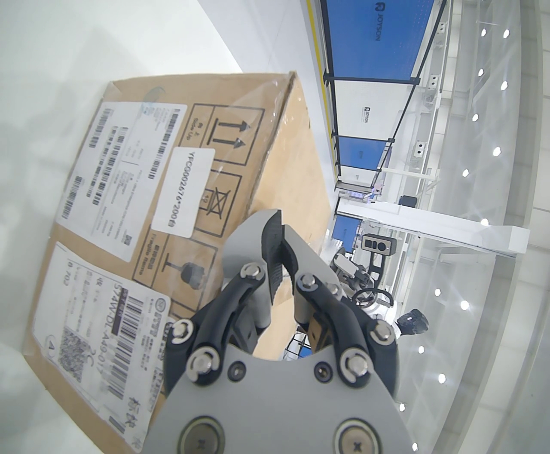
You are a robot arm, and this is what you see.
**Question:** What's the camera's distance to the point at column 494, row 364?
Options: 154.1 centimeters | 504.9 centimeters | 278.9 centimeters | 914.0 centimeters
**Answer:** 278.9 centimeters

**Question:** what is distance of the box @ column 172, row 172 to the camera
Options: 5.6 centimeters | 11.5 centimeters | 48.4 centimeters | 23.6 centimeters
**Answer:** 11.5 centimeters

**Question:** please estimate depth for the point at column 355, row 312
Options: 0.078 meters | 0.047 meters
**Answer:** 0.078 meters

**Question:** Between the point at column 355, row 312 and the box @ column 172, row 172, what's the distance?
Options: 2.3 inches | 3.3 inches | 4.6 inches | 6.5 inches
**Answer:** 4.6 inches

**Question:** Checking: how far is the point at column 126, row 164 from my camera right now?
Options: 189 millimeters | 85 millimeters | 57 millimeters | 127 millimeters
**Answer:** 127 millimeters

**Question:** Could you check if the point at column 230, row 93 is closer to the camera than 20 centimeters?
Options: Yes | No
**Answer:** Yes

